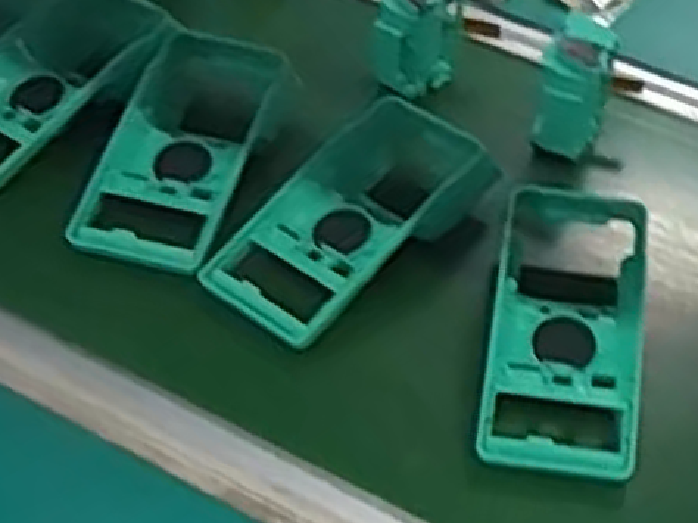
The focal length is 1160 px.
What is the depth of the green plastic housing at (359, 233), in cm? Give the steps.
Endpoints: (236, 312), (459, 128)
True size ≈ 17.1 cm
Apparent size = √((459 − 236)² + (312 − 128)²) = 289 px
Distance from the camera = focal length × true size / apparent size = 1160 × 17.1 / 289 = 68.6 cm
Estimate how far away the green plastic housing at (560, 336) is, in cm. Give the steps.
Endpoints: (586, 192), (551, 476)
True size ≈ 15.6 cm
Apparent size = √((586 − 551)² + (476 − 192)²) = 286 px
Distance from the camera = focal length × true size / apparent size = 1160 × 15.6 / 286 = 63.3 cm
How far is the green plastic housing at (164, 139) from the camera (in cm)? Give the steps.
Endpoints: (240, 41), (128, 262)
True size ≈ 15.4 cm
Apparent size = √((240 − 128)² + (262 − 41)²) = 248 px
Distance from the camera = focal length × true size / apparent size = 1160 × 15.4 / 248 = 72.0 cm
